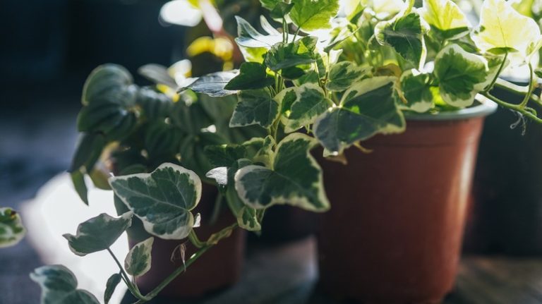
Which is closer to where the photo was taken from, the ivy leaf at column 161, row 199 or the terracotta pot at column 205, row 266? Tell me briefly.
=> Pretty sure it's the ivy leaf.
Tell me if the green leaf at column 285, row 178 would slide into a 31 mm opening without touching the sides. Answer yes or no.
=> no
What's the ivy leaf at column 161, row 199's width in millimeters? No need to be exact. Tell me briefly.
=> About 53 mm across.
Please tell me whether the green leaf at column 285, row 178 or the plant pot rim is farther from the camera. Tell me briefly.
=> That would be the plant pot rim.
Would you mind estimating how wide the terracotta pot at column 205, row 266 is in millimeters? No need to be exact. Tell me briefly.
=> I'd put it at 92 mm.
